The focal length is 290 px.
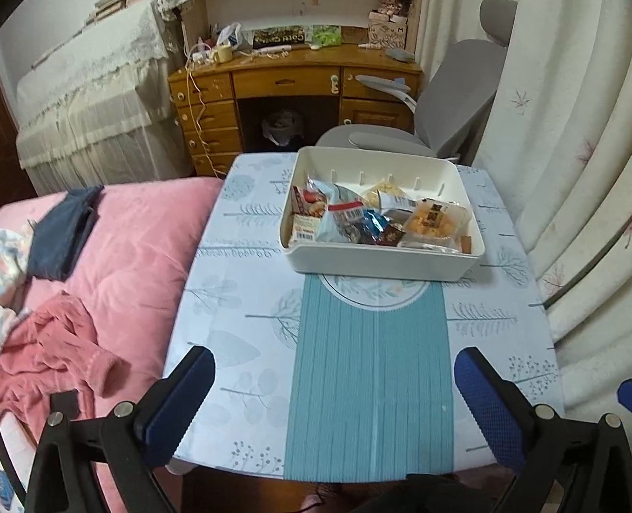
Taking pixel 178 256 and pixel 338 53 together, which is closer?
pixel 178 256

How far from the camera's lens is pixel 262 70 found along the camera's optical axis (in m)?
1.057

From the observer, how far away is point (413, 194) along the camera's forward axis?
1.901 ft

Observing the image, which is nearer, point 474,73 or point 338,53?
point 474,73

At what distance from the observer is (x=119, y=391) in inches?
17.95

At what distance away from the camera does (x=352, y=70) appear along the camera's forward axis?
1.030 m

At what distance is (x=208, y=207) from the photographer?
2.559 ft

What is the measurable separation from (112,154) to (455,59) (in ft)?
5.714

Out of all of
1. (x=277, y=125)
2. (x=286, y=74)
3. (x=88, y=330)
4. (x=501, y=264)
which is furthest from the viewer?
(x=277, y=125)

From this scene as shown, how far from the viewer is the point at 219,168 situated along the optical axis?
4.942ft

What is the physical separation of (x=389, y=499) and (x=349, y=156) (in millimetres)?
549

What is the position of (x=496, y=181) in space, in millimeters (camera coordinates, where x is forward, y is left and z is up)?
(621, -464, 201)

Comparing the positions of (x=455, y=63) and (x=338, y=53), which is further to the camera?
(x=338, y=53)

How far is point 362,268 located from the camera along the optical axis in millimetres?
440

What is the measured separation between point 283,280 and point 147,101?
1.305 metres

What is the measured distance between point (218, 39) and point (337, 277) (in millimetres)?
1408

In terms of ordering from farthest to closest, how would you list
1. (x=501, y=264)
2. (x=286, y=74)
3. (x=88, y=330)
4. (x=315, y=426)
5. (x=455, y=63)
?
(x=286, y=74) → (x=455, y=63) → (x=88, y=330) → (x=501, y=264) → (x=315, y=426)

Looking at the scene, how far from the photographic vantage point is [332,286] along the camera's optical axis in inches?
17.97

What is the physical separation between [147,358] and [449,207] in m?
0.667

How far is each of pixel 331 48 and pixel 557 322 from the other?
147.4 centimetres

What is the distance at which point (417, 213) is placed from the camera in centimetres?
45.4

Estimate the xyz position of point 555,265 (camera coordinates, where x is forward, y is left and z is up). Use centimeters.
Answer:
(38.6, -43.4, -1.1)

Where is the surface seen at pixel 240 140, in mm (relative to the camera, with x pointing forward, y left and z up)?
(1361, 394, 600)
